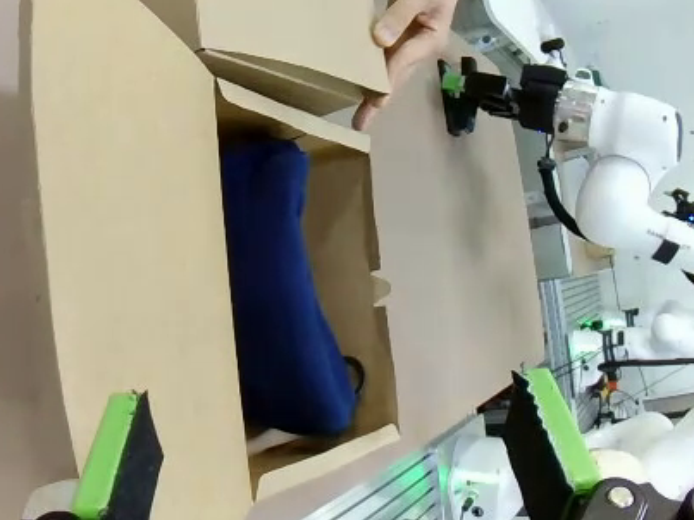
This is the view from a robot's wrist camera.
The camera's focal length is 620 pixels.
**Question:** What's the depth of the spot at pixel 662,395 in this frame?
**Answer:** I'd estimate 262.6 cm.

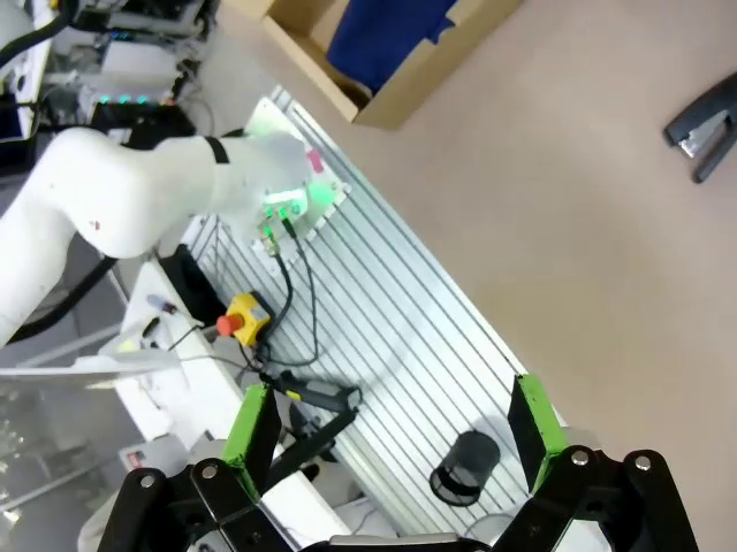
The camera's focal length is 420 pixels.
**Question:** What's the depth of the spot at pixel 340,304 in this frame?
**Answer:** I'd estimate 69.3 cm.

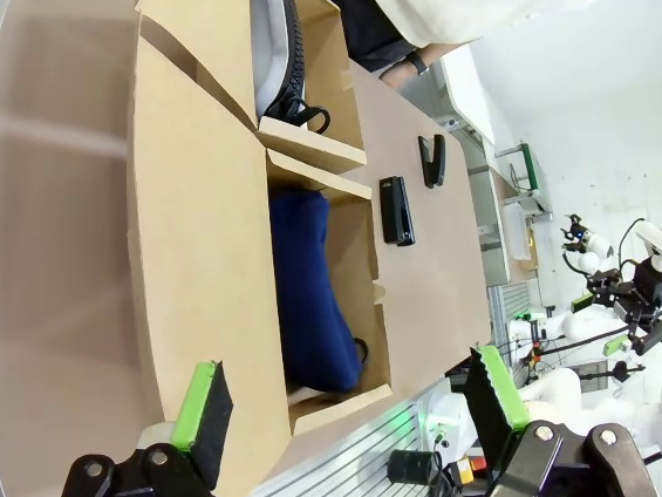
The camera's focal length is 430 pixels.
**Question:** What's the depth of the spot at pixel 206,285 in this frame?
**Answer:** I'd estimate 22.1 cm.

